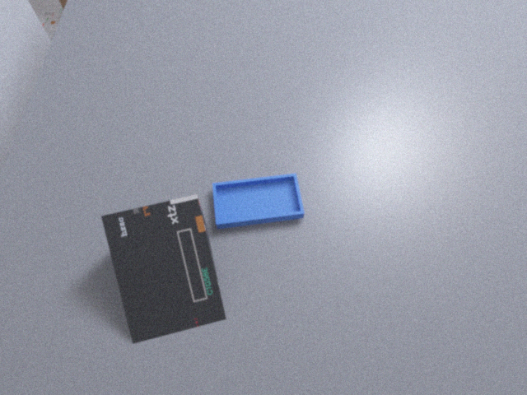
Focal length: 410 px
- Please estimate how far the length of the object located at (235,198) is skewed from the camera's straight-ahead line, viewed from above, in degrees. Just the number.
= 83
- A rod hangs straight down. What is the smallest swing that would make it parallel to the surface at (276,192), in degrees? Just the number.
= 90
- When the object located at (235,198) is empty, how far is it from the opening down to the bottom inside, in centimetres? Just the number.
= 0.8
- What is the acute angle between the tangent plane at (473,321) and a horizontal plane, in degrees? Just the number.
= 0
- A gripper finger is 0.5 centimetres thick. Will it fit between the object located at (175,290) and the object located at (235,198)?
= yes
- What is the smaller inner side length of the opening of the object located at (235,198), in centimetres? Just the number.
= 3.9
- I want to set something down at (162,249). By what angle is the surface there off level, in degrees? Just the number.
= 30
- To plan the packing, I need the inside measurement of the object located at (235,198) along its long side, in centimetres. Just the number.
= 7.8
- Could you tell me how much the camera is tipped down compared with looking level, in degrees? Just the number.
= 62
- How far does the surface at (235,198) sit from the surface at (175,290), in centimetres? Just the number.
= 10.7
